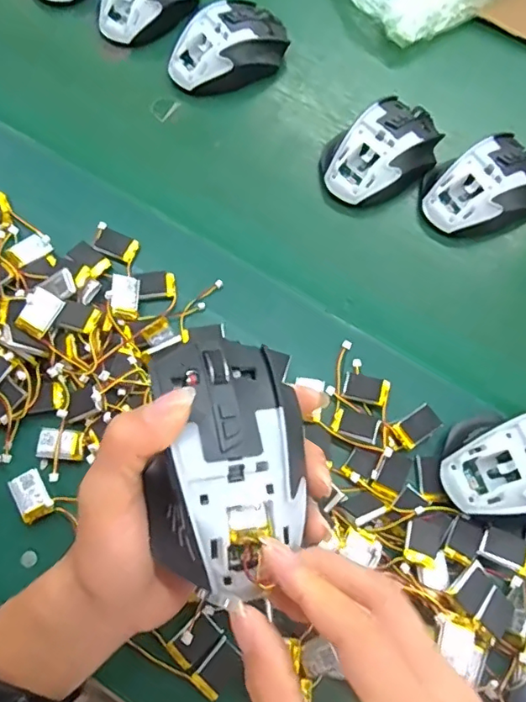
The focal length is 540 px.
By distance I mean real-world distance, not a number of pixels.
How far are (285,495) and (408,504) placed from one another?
0.162 meters

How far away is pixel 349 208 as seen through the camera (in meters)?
0.479

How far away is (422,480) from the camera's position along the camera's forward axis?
370 millimetres

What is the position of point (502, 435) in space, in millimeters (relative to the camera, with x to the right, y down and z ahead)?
(158, 56, 354)

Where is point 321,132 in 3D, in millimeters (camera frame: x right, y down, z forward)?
(54, -201, 507)

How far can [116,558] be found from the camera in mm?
220

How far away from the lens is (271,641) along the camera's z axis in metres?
0.205

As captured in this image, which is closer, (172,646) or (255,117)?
(172,646)

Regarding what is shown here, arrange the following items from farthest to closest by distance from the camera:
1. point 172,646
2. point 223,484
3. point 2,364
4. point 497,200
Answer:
point 497,200, point 2,364, point 172,646, point 223,484

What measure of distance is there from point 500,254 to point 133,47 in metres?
0.400

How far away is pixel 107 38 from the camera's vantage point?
0.535 m

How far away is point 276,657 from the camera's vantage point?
0.202 metres

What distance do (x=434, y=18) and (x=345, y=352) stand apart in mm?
364

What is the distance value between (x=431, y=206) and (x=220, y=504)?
348 mm

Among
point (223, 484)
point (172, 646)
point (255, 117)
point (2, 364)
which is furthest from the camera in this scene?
point (255, 117)

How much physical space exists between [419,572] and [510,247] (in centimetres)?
29.7

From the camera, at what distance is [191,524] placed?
0.710 ft

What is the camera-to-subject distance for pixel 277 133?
0.507 metres

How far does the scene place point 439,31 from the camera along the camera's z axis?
0.549 metres

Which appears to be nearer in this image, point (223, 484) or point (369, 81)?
point (223, 484)

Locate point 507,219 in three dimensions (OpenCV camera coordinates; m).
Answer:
(0.208, -0.110, 0.466)

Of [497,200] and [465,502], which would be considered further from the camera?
[497,200]

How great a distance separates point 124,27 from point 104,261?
26.0cm
